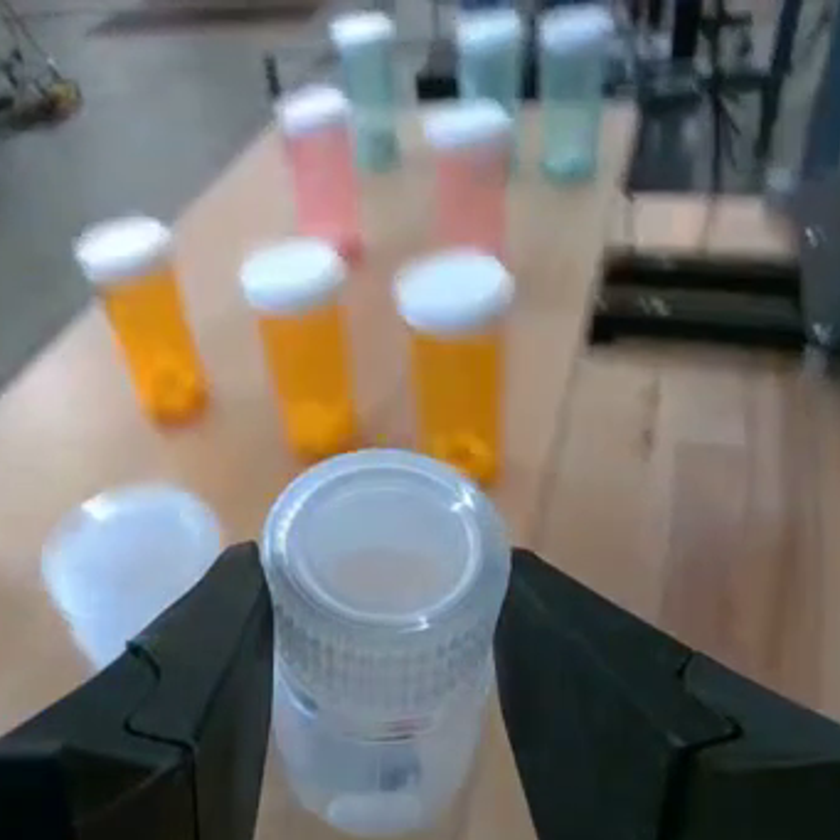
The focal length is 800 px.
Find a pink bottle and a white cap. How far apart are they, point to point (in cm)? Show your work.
Pink bottle: pixel (469, 131), depth ≈ 26.3 cm
White cap: pixel (452, 284), depth ≈ 19.2 cm
Difference across the image ≈ 6.7 cm
Depth difference = 26.3 − 19.2 = 7.1 cm
Straight-line distance = √(difference across the image² + depth difference²) = √(6.7² + 7.1²) = 9.8 cm
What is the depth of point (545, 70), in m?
0.332
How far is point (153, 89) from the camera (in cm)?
379.0
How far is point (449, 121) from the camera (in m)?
0.267
